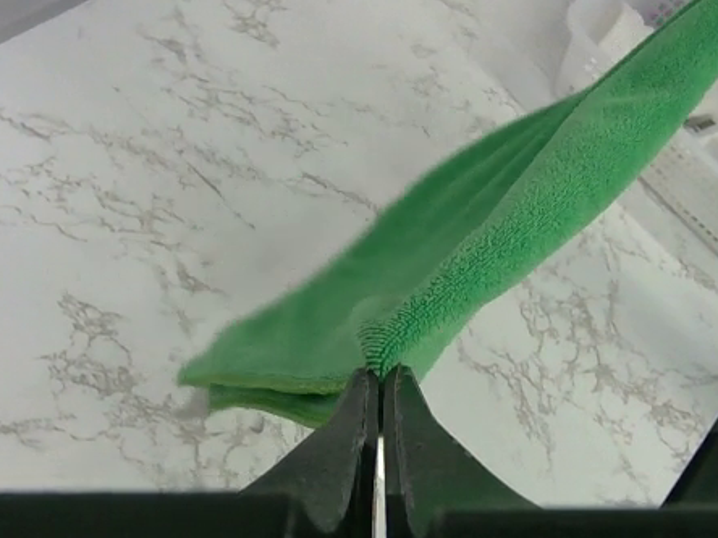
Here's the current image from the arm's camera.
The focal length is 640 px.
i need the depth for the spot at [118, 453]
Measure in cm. Depth: 47.0 cm.
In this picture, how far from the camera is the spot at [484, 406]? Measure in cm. The spot at [484, 406] sits about 54.7 cm away.
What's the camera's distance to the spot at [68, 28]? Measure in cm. Maybe 59.3 cm.
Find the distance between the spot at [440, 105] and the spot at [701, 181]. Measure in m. It comes to 0.271 m.
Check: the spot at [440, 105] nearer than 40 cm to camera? no
